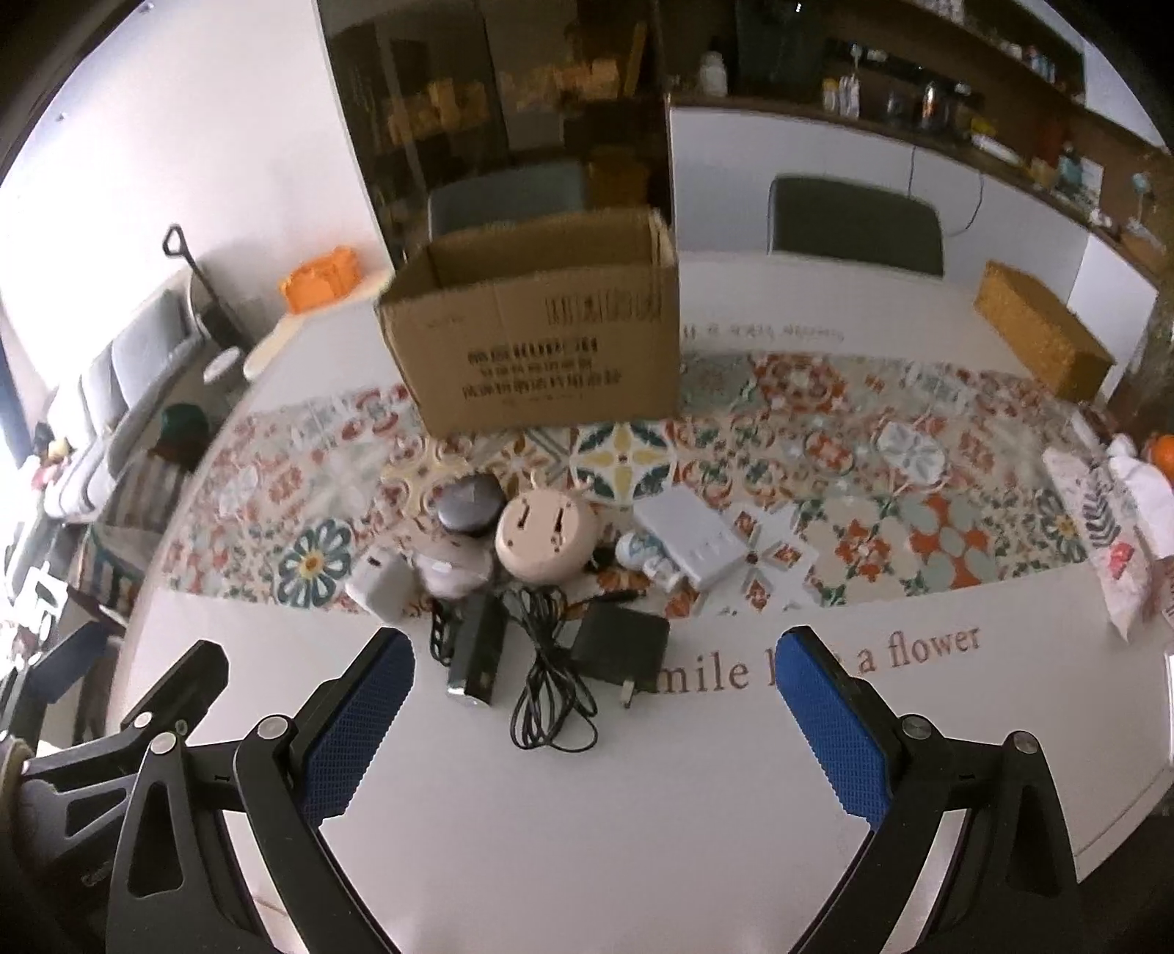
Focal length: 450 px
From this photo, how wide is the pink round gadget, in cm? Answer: 6.8 centimetres
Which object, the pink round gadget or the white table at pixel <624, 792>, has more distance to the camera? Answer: the pink round gadget
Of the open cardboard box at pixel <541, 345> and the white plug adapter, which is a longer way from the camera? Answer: the open cardboard box
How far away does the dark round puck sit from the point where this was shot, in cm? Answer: 32.6 centimetres
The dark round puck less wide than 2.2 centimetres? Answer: no
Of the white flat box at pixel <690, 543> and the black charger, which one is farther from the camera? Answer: the white flat box
